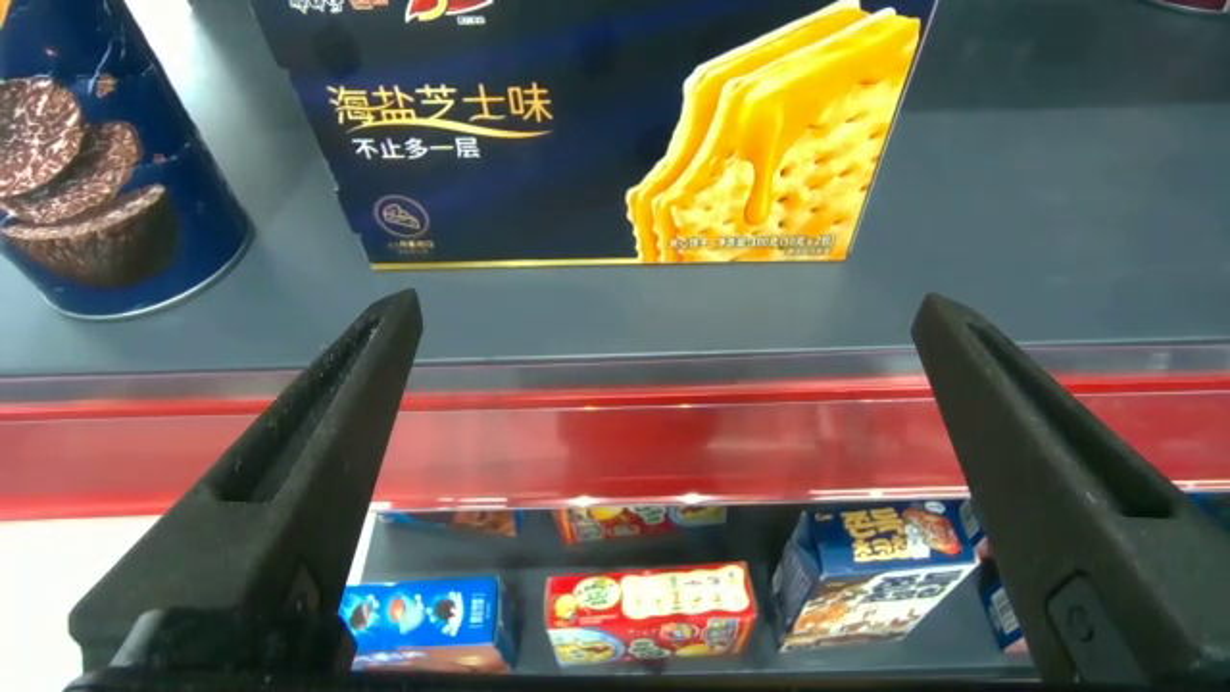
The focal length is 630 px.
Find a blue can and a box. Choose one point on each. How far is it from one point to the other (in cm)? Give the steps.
Blue can: pixel (97, 173), depth: about 16.7 cm
Box: pixel (635, 133), depth: about 16.8 cm
Difference in the image plane: about 14.5 cm
Depth difference = 16.8 - 16.7 = 0.1 cm
Total distance = sqrt(difference in the image plane^2 + depth difference^2) = sqrt(14.5^2 + 0.1^2) = 14.5 cm
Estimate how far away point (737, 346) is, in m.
0.183
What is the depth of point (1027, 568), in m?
0.089
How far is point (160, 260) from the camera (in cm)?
18.9
